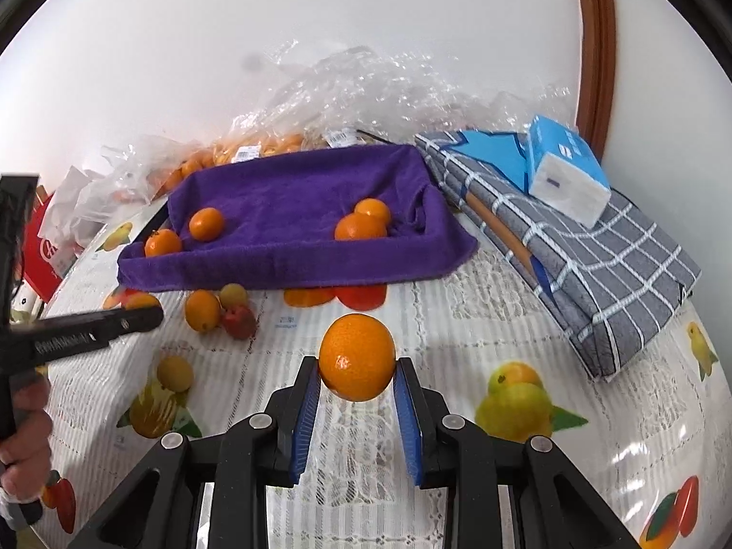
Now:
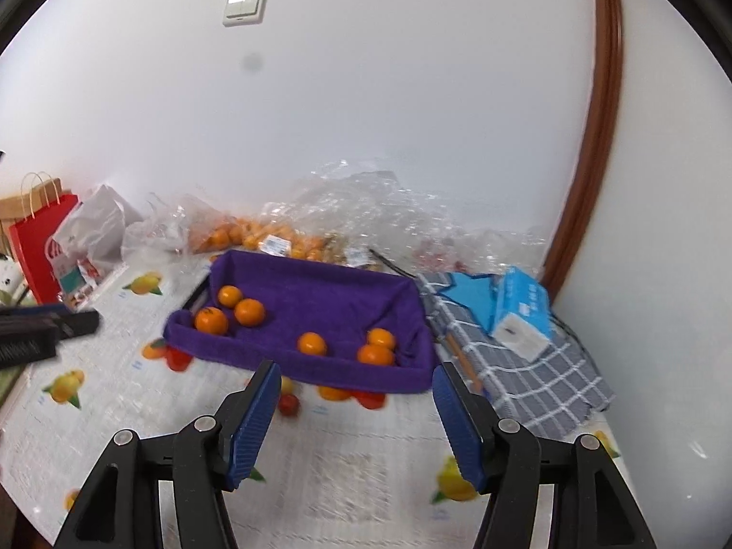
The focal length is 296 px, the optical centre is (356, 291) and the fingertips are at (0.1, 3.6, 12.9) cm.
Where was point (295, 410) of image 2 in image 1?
[249, 328]
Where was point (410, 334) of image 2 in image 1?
[413, 200]
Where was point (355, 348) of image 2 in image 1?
[334, 228]
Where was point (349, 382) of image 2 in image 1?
[324, 274]
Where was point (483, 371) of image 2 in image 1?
[528, 231]
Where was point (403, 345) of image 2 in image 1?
[405, 216]
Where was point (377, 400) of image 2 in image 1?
[371, 295]
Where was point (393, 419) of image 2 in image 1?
[396, 320]
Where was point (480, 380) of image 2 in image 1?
[526, 246]
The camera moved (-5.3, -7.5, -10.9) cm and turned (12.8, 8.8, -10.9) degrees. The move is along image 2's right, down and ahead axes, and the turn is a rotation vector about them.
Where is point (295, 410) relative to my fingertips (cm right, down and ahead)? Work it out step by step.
Same point in image 1: (249, 328)
Lens distortion: small
Without the rotation = (249, 328) rotated by (-12.8, -8.8, 10.9) degrees = (175, 375)
Shift in x = 175 - 295 = -120 px
Pixels from centre = 175 - 356 = -181 px
Depth = (focal length × move right - pixels from centre × move ahead) / shift = (296 × (-5.3) - (-181) × (-10.9)) / (-120) = (-1568.8 - 1972.9) / (-120) = -3541.7 / (-120) = 29.5 cm
Right of the camera ≈ -6.6 cm
Down from the camera ≈ 12.8 cm
From the fingertips = (right, down, depth) - fingertips = (-6.6, 12.8, 29.5) - (0.1, 3.6, 12.9) = (-6.7, 9.2, 16.6) cm
If I closed now, would that point be between the fingertips? no
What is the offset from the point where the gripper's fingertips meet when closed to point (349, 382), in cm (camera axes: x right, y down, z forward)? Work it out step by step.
Same point in image 1: (324, 274)
Lens distortion: small
Without the rotation = (324, 274) rotated by (-12.8, -8.8, 10.9) degrees = (274, 330)
Shift in x = 274 - 349 = -75 px
Pixels from centre = 274 - 356 = -82 px
Depth = (focal length × move right - pixels from centre × move ahead) / shift = (296 × (-5.3) - (-82) × (-10.9)) / (-75) = (-1568.8 - 893.8) / (-75) = -2462.6 / (-75) = 32.8 cm
Right of the camera ≈ -0.9 cm
Down from the camera ≈ 10.4 cm
From the fingertips = (right, down, depth) - fingertips = (-0.9, 10.4, 32.8) - (0.1, 3.6, 12.9) = (-1.0, 6.8, 19.9) cm
If I closed now, would that point be between the fingertips? no
